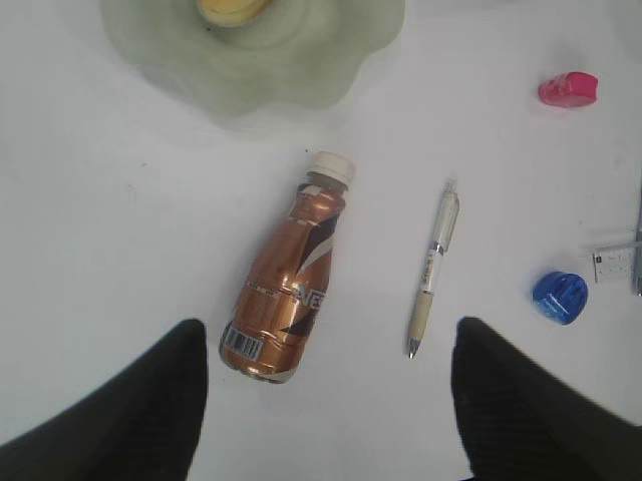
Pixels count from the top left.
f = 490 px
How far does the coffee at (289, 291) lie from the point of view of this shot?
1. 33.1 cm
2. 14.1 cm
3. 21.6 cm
1.

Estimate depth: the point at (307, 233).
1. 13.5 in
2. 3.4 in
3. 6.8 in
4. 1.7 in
1.

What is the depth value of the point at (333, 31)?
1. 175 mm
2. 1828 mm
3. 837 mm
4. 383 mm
4.

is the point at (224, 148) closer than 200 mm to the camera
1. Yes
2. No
2.

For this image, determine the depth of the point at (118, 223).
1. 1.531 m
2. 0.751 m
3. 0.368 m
3.

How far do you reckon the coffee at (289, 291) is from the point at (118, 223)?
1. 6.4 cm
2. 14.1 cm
2.

